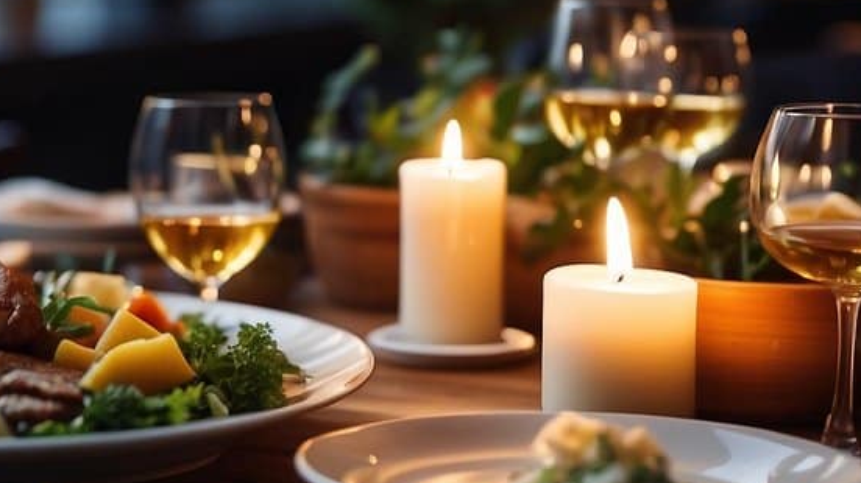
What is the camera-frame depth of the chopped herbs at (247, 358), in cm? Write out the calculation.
Opposite edges: (192, 367), (298, 368)
Actual size across the line of sight ≈ 6.8 cm
Apparent size = sqrt((298 - 192)^2 + (368 - 367)^2) = 106 px
Focal length ≈ 1840 px
Depth = focal length * actual size / apparent size = 1840 * 6.8 / 106 = 118.0 cm
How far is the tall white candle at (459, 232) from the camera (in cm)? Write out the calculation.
Opposite edges: (452, 119), (452, 345)
Actual size across the line of sight ≈ 18.2 cm
Apparent size = 345 - 119 = 226 px
Depth = focal length * actual size / apparent size = 1840 * 18.2 / 226 = 148.2 cm
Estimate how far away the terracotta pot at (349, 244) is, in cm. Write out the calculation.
Opposite edges: (348, 184), (348, 308)
Actual size across the line of sight ≈ 11.3 cm
Apparent size = 308 - 184 = 124 px
Depth = focal length * actual size / apparent size = 1840 * 11.3 / 124 = 167.7 cm
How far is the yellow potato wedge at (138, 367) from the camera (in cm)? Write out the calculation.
Opposite edges: (80, 385), (189, 362)
Actual size across the line of sight ≈ 6.9 cm
Apparent size = sqrt((189 - 80)^2 + (385 - 362)^2) = 111 px
Depth = focal length * actual size / apparent size = 1840 * 6.9 / 111 = 114.4 cm
